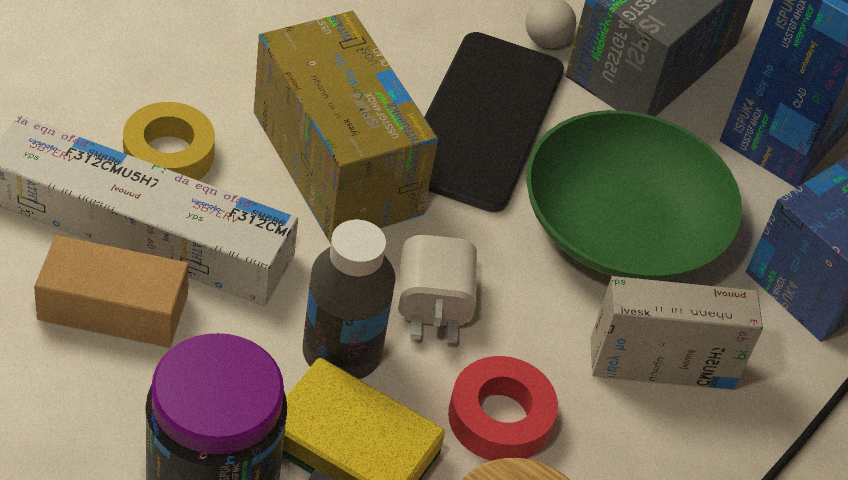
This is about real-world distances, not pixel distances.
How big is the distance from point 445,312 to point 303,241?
10.7cm

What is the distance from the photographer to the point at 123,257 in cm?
96.2

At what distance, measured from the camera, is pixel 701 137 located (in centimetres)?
113.4

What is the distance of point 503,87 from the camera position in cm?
112.9

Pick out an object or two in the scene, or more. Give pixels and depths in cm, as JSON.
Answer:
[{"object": "phone", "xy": [488, 118], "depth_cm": 110.8}, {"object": "charger", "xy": [437, 283], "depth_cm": 97.7}]

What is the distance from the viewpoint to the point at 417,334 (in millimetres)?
982

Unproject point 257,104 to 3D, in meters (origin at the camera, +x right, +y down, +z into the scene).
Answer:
(-0.110, -0.089, 1.082)

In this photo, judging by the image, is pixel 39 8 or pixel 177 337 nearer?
pixel 177 337

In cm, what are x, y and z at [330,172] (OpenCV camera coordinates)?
(-5.7, -4.1, 99.3)

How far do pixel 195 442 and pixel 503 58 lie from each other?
1.435ft

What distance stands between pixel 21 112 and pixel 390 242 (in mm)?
257

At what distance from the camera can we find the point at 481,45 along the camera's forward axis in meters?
1.153

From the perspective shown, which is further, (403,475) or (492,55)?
(492,55)

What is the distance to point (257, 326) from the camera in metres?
0.983

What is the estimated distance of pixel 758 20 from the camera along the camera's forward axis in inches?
48.05

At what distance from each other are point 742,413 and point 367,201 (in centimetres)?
26.2

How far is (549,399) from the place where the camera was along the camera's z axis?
3.125 feet

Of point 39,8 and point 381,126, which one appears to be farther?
point 39,8
